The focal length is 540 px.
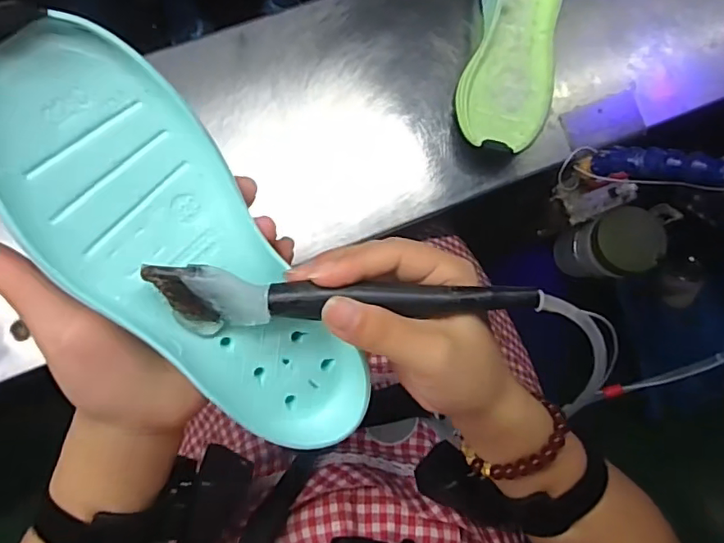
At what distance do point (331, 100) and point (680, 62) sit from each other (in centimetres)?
38.2

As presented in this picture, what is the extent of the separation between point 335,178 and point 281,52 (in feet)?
0.429

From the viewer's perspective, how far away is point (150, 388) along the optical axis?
255mm

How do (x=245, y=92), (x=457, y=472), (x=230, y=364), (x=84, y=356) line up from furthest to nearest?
(x=245, y=92) → (x=457, y=472) → (x=230, y=364) → (x=84, y=356)

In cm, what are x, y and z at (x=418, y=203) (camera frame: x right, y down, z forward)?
(5.6, -6.7, 52.7)

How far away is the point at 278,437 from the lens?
0.258 metres

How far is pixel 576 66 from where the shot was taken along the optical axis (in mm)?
548

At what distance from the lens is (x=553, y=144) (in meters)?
0.543

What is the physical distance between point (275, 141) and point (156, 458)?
327 mm

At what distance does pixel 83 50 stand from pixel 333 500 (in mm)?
300

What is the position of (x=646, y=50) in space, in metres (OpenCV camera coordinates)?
(0.306, -0.238, 0.566)

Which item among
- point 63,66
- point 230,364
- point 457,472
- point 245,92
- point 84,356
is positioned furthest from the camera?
point 245,92

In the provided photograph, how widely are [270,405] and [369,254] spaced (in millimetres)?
94

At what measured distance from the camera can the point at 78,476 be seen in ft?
0.871

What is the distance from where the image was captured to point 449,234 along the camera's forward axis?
0.617 meters

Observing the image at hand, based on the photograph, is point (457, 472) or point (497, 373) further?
point (457, 472)

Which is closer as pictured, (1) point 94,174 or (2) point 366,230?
(1) point 94,174

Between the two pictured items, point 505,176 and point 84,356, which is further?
point 505,176

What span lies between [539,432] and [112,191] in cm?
23.8

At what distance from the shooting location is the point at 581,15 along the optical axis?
0.548m

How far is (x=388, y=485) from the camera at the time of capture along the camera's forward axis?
366 millimetres

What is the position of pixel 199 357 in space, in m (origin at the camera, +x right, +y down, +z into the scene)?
(-0.075, 0.040, 0.251)

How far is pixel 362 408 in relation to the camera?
26.7 cm
